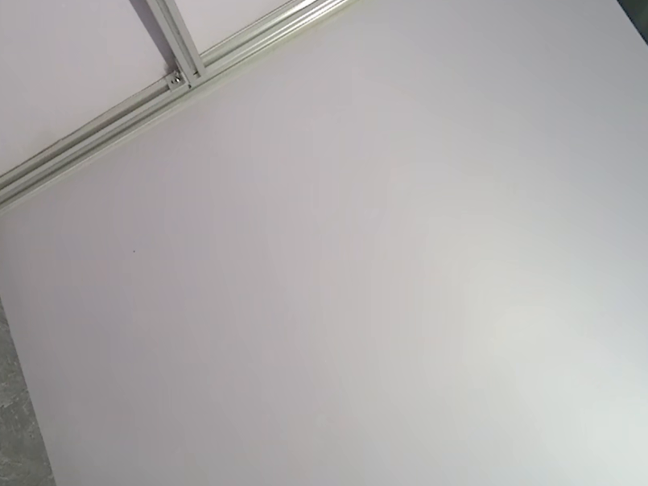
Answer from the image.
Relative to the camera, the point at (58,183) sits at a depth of 0.79m.
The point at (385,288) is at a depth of 0.75m.
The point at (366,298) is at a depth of 0.75m.
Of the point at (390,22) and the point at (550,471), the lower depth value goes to the point at (550,471).
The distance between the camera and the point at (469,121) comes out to 0.80m.
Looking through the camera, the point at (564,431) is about 0.71m away.
